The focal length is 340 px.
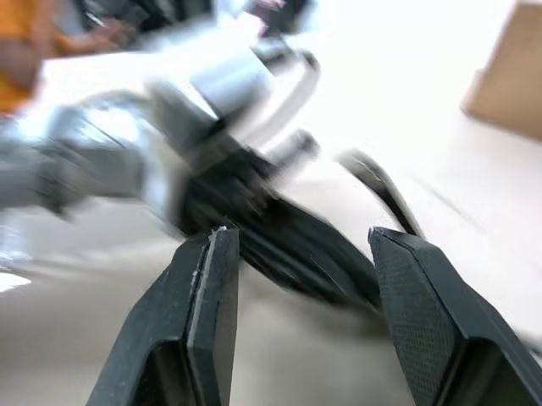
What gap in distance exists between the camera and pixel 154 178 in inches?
7.43

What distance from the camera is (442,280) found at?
0.07m

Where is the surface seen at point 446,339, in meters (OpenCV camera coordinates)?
(0.033, 0.025, 0.061)

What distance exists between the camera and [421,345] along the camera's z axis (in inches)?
2.72

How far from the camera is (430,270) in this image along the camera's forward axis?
0.07 meters

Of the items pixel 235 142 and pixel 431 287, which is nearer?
pixel 431 287

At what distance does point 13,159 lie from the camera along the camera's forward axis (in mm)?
200

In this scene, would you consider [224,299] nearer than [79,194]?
Yes

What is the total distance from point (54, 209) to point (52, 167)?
32 millimetres

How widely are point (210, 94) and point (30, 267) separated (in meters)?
0.23

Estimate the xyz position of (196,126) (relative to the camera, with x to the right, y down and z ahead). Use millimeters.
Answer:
(-30, -33, 144)

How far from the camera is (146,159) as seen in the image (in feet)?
0.63

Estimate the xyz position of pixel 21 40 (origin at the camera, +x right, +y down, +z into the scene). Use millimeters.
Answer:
(-713, -473, 960)

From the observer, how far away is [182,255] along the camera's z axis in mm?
76

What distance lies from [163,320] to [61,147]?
0.19 meters

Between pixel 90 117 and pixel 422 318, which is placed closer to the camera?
pixel 422 318

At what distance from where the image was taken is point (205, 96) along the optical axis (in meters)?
0.14

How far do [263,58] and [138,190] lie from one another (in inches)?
4.54

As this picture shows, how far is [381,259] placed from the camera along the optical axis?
95mm

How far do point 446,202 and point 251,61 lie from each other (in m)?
0.25
